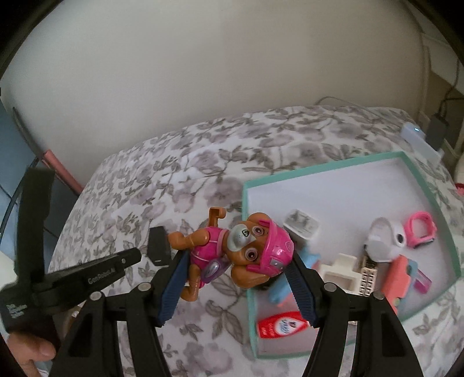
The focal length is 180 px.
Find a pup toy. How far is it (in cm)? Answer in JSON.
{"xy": [238, 249], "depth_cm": 9.7}
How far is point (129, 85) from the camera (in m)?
0.438
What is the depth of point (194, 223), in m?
0.290
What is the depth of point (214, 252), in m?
0.104
